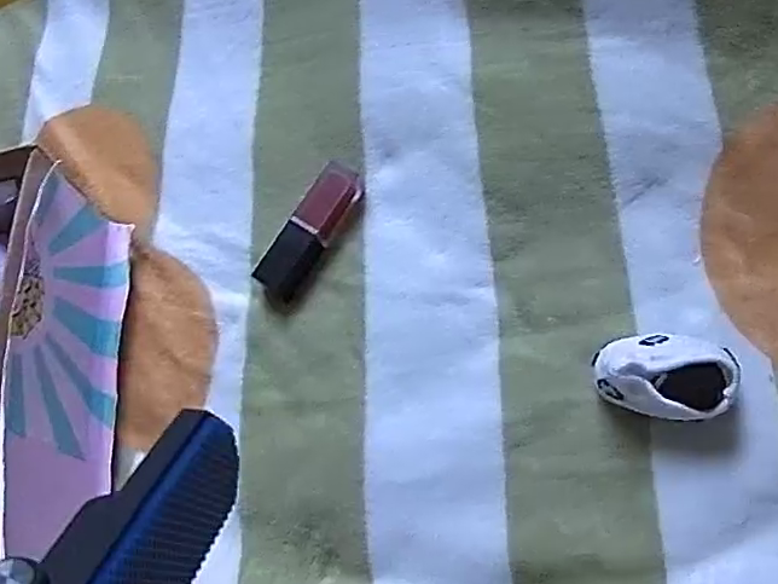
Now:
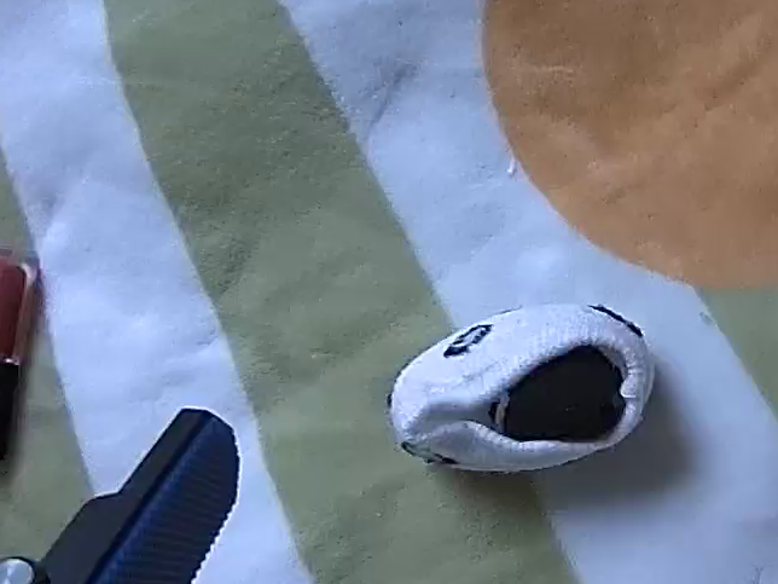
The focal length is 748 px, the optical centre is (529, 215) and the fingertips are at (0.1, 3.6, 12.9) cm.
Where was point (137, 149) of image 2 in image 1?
[472, 151]
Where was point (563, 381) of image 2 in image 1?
[697, 377]
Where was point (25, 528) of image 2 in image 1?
[294, 353]
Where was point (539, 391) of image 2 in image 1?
[683, 377]
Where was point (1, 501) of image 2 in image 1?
[277, 327]
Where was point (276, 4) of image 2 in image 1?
[594, 105]
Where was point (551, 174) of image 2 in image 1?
[717, 271]
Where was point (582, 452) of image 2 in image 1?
[692, 416]
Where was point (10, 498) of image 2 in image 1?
[286, 328]
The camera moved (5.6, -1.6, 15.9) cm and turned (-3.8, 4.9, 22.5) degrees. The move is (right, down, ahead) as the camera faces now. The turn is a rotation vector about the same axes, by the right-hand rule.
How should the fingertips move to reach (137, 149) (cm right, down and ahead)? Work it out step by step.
Match in image 1: (472, 151)
Lens distortion: too large to triangulate
Depth ~ 23.2 cm
Right of the camera ~ -13.6 cm
Down from the camera ~ -2.3 cm
Offset = (right, down, depth) - fingertips = (-13.6, -2.3, 23.2) - (0.1, 3.6, 12.9) = (-13.7, -5.9, 10.3) cm
If I closed now, would that point be between the fingertips? no
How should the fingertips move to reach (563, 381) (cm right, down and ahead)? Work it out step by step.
Match in image 1: (697, 377)
Lens distortion: small
Without the rotation = (697, 377) rotated by (3.8, -4.9, -22.5) degrees = (669, 263)
Parallax in y = 263 - 381 = -118 px
Pixels from centre = 263 - 215 = 48 px
Depth = (focal length * move down - pixels from centre * move ahead) / parallax = (748 * (-1.6) - 48 * 15.9) / (-118) = (-1196.8 - 763.2) / (-118) = -1960 / (-118) = 16.6 cm
Right of the camera = (x - centre x) * depth / focal length = (563 - 529) * 16.6 / 748 = 0.8 cm
Down from the camera = (y - centre y) * depth / focal length = (381 - 215) * 16.6 / 748 = 3.7 cm
Offset = (right, down, depth) - fingertips = (0.8, 3.7, 16.6) - (0.1, 3.6, 12.9) = (0.7, 0.1, 3.7) cm
If I closed now, would that point be between the fingertips? no
